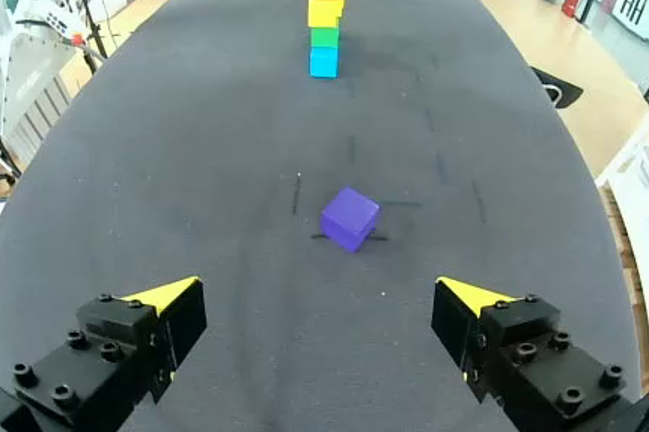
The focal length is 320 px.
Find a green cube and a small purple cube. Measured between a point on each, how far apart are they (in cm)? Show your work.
Green cube: at (326, 38), depth ~ 32.9 cm
Small purple cube: at (348, 219), depth ~ 21.2 cm
Gap in the image plane ~ 18.0 cm
Depth gap = 32.9 - 21.2 = 11.7 cm
Distance = sqrt(gap in the image plane**2 + depth gap**2) = sqrt(18.0**2 + 11.7**2) = 21.5 cm
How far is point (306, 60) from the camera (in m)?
0.381
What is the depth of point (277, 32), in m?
0.429
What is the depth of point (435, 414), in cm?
15.5
